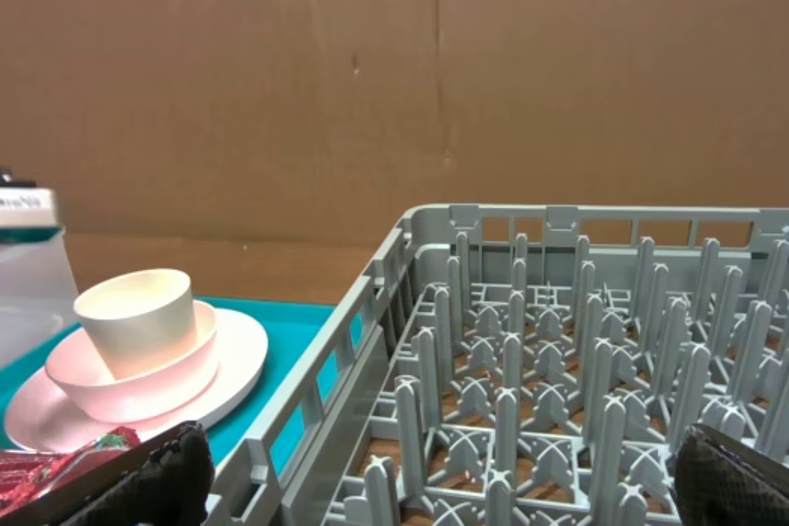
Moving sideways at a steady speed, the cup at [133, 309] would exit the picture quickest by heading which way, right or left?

Left

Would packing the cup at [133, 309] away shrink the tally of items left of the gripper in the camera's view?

Yes

